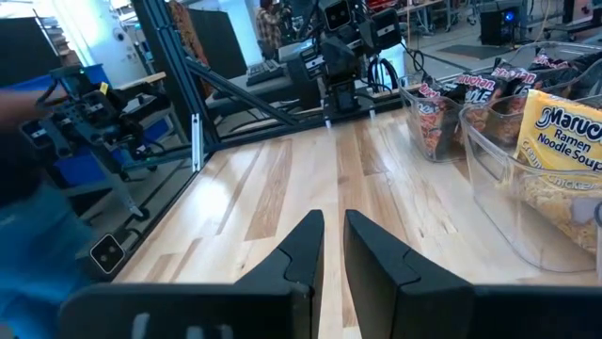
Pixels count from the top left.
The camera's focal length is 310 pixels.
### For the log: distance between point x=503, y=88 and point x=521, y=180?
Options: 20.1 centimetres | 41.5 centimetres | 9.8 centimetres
20.1 centimetres

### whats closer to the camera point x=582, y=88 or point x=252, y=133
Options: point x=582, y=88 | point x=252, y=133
point x=582, y=88

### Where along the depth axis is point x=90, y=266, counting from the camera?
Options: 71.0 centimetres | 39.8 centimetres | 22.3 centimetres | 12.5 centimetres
39.8 centimetres

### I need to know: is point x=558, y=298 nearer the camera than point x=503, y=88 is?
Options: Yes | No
Yes

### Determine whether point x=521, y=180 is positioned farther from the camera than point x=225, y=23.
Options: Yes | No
No

